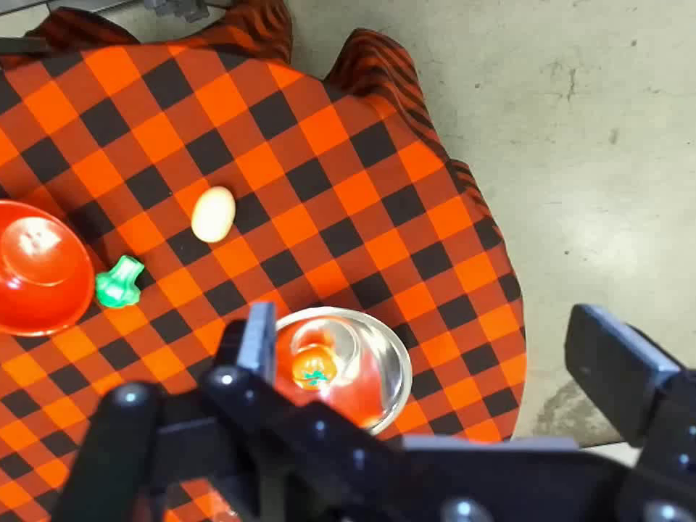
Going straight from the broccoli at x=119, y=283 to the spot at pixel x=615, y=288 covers 126.7 centimetres.
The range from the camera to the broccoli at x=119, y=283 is 57.6 centimetres.
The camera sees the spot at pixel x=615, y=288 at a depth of 142.0 centimetres.
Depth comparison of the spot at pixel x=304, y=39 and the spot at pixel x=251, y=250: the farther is the spot at pixel x=304, y=39.
